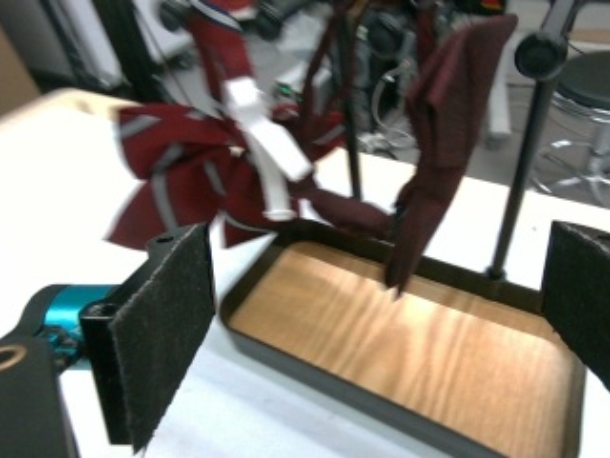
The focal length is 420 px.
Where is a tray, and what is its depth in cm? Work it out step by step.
Position in the image: (452, 363)
Endpoints: (255, 260), (578, 421)
Size in the image = sqrt((578 - 255)^2 + (421 - 260)^2) = 361 px
Physical size: about 20.2 cm
Distance from the camera = focal length * physical size / size in the image = 420 * 20.2 / 361 = 23.5 cm
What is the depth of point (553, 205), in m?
0.354
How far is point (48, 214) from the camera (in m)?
0.376
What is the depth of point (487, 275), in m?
0.250
